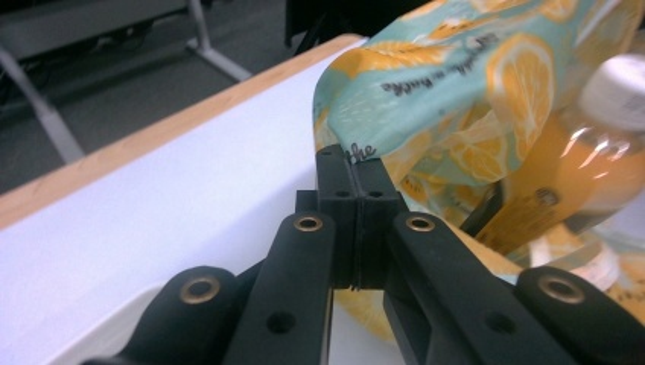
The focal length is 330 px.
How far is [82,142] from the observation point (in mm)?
1270

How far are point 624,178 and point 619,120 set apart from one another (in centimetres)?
2.5

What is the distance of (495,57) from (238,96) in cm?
35.4

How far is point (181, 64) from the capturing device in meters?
1.654

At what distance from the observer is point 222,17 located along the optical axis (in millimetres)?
2004

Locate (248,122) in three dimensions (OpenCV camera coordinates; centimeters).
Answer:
(-8.2, -6.7, 36.5)

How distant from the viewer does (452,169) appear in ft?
0.470

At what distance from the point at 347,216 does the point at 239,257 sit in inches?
7.51

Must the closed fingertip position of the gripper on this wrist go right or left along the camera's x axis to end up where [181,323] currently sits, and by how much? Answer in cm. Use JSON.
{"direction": "left", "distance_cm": 2.7}

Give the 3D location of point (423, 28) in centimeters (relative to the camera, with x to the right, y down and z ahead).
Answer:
(4.2, -6.5, 13.8)

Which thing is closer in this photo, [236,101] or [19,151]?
[236,101]

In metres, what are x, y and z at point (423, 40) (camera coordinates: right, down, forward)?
(0.041, -0.057, 0.132)

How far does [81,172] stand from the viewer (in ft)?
1.061

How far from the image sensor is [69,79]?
5.040 ft

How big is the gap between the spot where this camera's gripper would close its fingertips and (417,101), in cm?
3.6

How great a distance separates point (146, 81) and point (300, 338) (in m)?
1.789

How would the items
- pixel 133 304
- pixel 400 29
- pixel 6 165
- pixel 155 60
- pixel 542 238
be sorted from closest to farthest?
pixel 400 29 < pixel 542 238 < pixel 133 304 < pixel 6 165 < pixel 155 60

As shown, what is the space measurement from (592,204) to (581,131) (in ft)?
0.109

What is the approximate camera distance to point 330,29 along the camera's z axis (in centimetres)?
141.8

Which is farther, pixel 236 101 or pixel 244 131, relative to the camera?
pixel 236 101

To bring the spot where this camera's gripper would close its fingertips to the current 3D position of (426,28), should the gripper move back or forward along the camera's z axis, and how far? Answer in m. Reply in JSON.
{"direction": "forward", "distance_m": 0.030}

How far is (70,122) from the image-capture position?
4.405ft

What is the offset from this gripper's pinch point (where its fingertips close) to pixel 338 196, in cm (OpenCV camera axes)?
(-0.1, 0.8, -2.2)

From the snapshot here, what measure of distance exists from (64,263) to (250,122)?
0.685 feet

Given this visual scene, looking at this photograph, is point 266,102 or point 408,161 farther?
point 266,102

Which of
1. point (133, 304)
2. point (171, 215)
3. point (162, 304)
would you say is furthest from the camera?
point (171, 215)

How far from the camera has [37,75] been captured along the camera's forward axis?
60.60 inches
